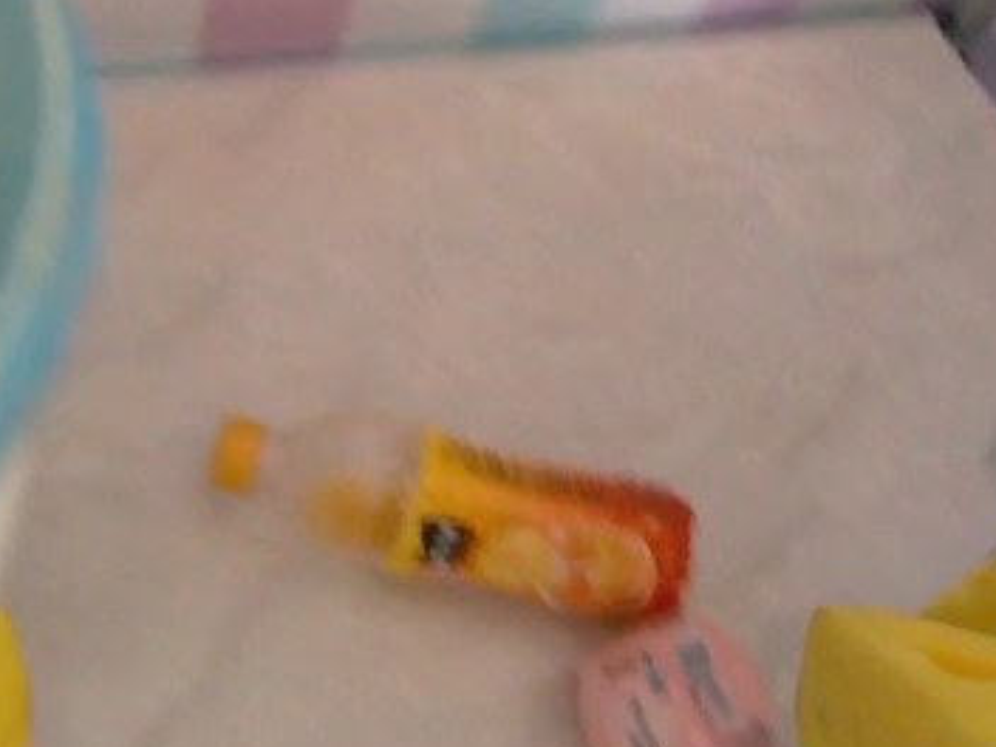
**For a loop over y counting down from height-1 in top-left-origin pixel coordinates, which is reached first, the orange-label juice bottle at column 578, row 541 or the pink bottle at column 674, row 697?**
the pink bottle

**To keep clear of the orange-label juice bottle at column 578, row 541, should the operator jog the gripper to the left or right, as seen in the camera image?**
left

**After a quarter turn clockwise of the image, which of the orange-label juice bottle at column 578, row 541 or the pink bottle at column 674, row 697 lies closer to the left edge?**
the pink bottle

